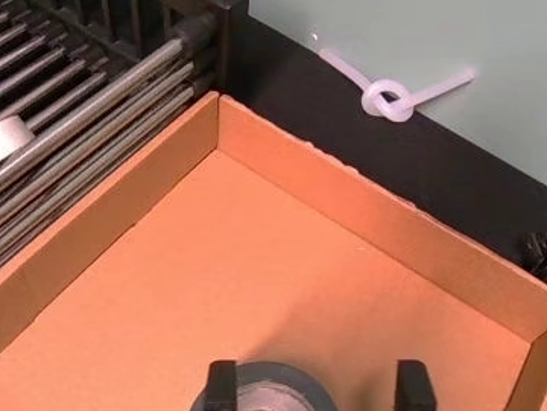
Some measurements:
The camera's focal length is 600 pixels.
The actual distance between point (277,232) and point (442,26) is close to 14.3 cm.
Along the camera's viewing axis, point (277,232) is 30.5 cm out.
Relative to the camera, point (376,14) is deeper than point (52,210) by 9.6 cm.
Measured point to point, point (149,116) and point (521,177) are 21.2 cm apart.
